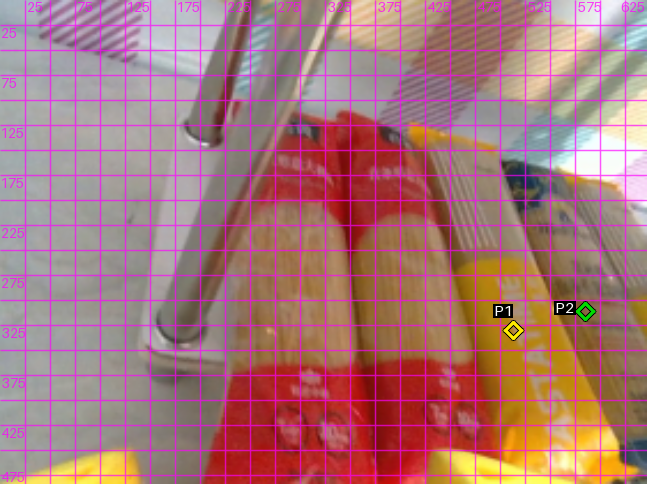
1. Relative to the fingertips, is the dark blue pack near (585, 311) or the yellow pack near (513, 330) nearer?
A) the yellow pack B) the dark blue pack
A
